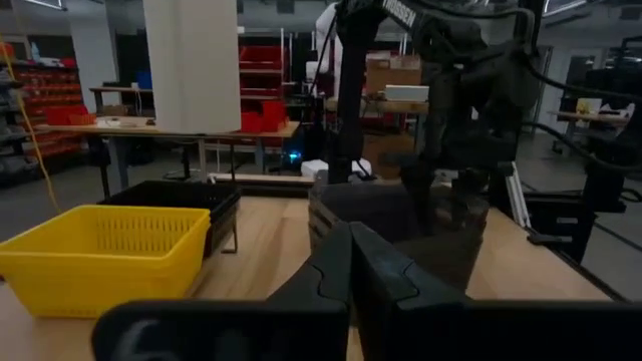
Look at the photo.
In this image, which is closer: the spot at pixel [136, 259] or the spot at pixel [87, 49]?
the spot at pixel [136, 259]
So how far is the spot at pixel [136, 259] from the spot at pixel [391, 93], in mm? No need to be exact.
2313 millimetres
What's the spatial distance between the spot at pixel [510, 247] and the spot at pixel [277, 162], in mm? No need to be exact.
3122 millimetres
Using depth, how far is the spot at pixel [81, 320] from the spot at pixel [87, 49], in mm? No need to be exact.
5209 millimetres
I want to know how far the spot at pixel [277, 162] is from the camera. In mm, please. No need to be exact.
3563 millimetres
